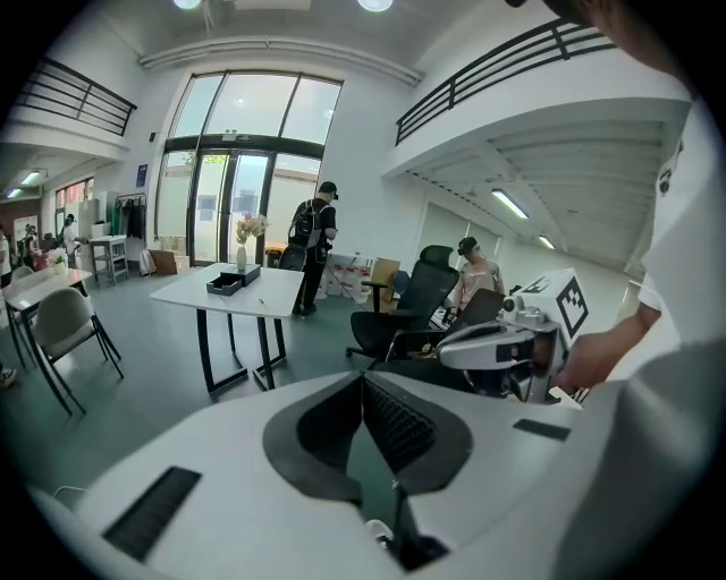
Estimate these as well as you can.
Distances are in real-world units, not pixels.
Between pixel (x=313, y=220) and pixel (x=288, y=325), the distance is 1.21 m.
Of the pair pixel (x=472, y=209) and pixel (x=313, y=220), the one farther out is pixel (x=472, y=209).
The distance from the camera to pixel (x=288, y=325) is 1.86 m.
Along the camera's viewing axis, pixel (x=279, y=366) is 1.27 m out.
